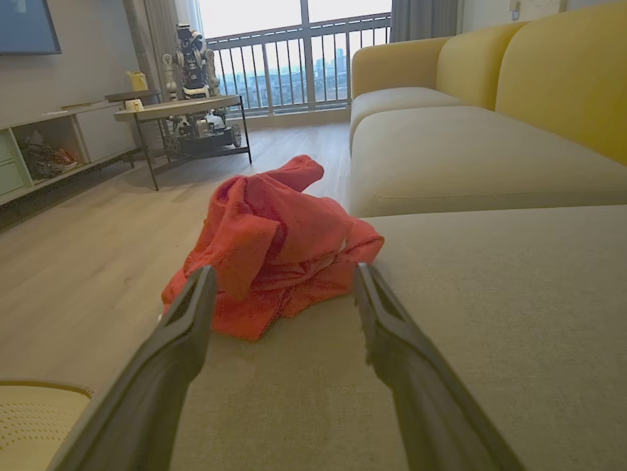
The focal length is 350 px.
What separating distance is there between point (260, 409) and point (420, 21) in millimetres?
3843

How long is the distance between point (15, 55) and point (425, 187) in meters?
2.604

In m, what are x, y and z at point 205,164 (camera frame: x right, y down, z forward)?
(-0.811, -0.536, 2.565)

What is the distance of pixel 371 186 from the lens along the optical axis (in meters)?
0.783

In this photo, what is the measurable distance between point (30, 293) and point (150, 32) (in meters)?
3.320

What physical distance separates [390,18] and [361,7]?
32.1 centimetres

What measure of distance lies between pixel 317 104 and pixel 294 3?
1002 millimetres

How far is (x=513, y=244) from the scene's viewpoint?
40.6 cm

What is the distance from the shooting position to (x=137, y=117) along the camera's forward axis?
6.216 feet

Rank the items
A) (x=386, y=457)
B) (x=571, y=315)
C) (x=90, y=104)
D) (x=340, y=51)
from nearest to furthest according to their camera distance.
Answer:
(x=386, y=457), (x=571, y=315), (x=90, y=104), (x=340, y=51)

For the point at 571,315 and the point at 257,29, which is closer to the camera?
the point at 571,315

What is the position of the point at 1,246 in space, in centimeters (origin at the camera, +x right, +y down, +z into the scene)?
(-147.0, 5.1, 148.5)

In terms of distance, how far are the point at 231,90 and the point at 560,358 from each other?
13.905 ft

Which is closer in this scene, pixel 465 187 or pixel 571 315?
pixel 571 315

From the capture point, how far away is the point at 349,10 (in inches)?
139.06

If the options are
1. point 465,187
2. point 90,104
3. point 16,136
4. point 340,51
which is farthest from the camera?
point 340,51

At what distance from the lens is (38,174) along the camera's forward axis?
1.938 m

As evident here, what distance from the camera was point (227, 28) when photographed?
12.195 ft

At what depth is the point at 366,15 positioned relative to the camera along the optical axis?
3.502m

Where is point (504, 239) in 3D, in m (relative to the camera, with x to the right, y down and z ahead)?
(0.218, 0.005, 0.417)

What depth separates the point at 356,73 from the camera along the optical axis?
9.191 feet

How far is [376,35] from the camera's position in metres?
3.575

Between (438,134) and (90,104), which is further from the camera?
(90,104)
